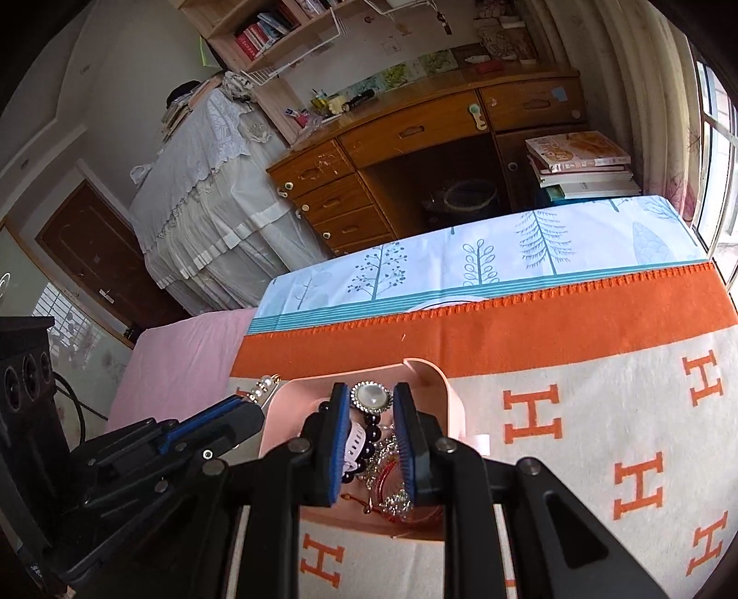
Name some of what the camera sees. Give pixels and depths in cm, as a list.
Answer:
- watch [370,397]: 12.7 cm
- tray [436,376]: 19.9 cm

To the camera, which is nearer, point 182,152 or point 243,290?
point 182,152

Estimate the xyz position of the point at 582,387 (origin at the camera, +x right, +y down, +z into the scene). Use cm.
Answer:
(16.3, 5.4, 16.7)

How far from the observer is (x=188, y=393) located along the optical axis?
2.265 ft

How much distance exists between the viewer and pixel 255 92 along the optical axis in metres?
0.850

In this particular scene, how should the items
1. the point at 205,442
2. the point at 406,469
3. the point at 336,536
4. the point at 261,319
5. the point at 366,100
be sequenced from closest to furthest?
the point at 406,469, the point at 205,442, the point at 336,536, the point at 261,319, the point at 366,100

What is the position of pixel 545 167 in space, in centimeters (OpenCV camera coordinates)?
(40.6, -34.6, 49.1)

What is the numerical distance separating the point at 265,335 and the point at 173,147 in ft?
4.759

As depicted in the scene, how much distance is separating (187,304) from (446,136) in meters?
2.151

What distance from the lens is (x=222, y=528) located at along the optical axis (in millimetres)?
48

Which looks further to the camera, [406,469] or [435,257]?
[435,257]

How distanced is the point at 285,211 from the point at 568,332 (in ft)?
4.051

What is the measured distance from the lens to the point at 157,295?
2506 millimetres

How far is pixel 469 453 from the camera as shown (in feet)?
0.243

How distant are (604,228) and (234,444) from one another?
0.382m

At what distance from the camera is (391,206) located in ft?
3.643

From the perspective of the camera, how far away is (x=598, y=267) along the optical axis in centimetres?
20.8

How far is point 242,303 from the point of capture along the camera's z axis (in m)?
1.579
